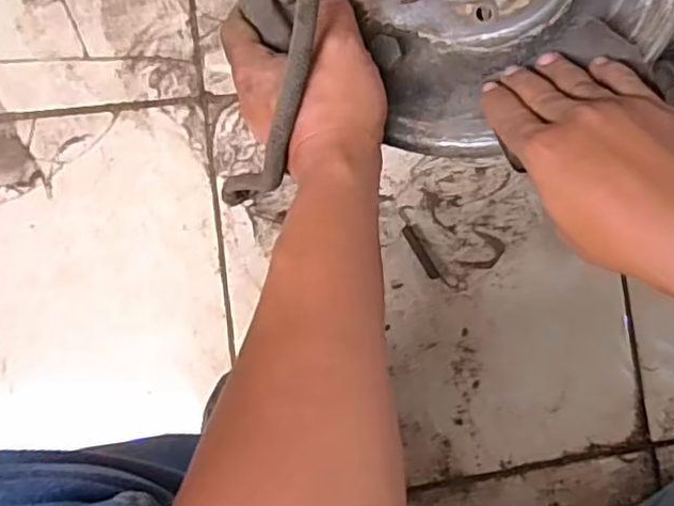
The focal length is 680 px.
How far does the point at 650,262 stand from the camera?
0.886ft

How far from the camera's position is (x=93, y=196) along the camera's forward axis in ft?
2.22

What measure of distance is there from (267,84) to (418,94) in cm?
8.9

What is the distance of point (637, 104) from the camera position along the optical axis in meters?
0.30

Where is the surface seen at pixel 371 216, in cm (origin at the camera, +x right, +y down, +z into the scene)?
(1.9, -2.0, 34.0)

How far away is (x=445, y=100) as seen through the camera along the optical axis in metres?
0.39

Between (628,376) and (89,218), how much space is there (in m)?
0.56

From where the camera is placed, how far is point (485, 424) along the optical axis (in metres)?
0.68

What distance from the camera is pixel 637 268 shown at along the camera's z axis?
27.5 cm

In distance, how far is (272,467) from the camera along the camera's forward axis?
0.25 meters

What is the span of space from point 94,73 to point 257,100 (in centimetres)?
36.7

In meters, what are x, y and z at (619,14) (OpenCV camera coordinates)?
(0.168, -0.141, 0.373)

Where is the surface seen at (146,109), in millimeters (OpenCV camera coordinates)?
(-178, -141, 671)

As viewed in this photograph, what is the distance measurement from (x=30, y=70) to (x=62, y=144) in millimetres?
75

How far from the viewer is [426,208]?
0.68 meters

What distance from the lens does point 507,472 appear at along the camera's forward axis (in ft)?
2.24

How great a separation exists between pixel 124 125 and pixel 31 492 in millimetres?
474
